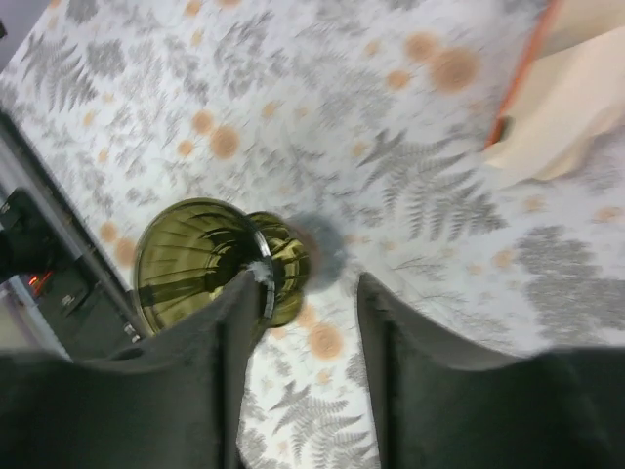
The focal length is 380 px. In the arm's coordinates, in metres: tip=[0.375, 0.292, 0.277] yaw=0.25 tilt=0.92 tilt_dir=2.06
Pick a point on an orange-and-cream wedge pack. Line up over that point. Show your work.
Orange-and-cream wedge pack: at (575, 97)
Where the gripper would land: (381, 250)
Offset right in the image ≈ 0.152 m
Offset up in the image ≈ 0.115 m
Image right, in the arm's axes = (cos(yaw), sin(yaw)) = (cos(0.25), sin(0.25)) = (0.969, 0.247)
Image up, in the arm's axes = (-sin(yaw), cos(yaw)) = (-0.247, 0.969)
Move = offset right × image right + offset up × image up = 0.152 × (0.969, 0.247) + 0.115 × (-0.247, 0.969) = (0.119, 0.149) m
Goal = tip + move = (0.375, 0.292) + (0.119, 0.149) = (0.494, 0.441) m
Length of the move = √(0.119² + 0.149²) = 0.191 m
Lined up before the move (within 0.02 m)? 0.191 ≥ 0.02, so no
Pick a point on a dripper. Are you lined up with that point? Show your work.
Dripper: at (200, 259)
Where the gripper would land: (381, 250)
Offset right in the image ≈ -0.118 m
Offset up in the image ≈ 0.000 m
Image right, in the arm's axes = (cos(yaw), sin(yaw)) = (cos(0.25), sin(0.25)) = (0.969, 0.247)
Image up, in the arm's axes = (-sin(yaw), cos(yaw)) = (-0.247, 0.969)
Move = offset right × image right + offset up × image up = -0.118 × (0.969, 0.247) + 0.000 × (-0.247, 0.969) = (-0.114, -0.029) m
Goal = tip + move = (0.375, 0.292) + (-0.114, -0.029) = (0.261, 0.263) m
Length of the move = √((-0.114)² + (-0.029)²) = 0.118 m
Lined up (within 0.02 m)? 0.118 ≥ 0.02, so no
